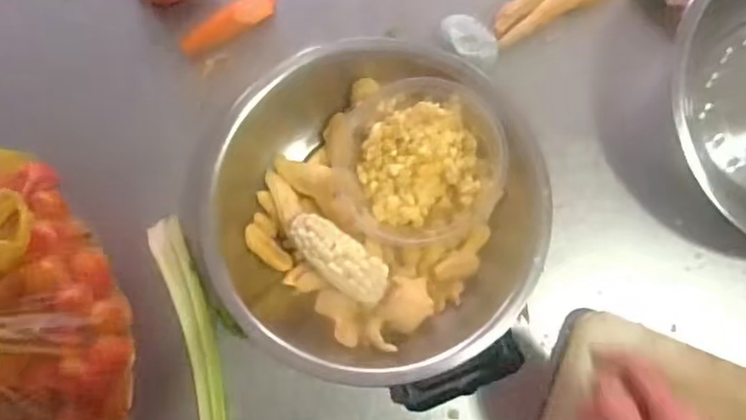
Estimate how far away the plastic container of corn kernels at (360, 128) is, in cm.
56.7
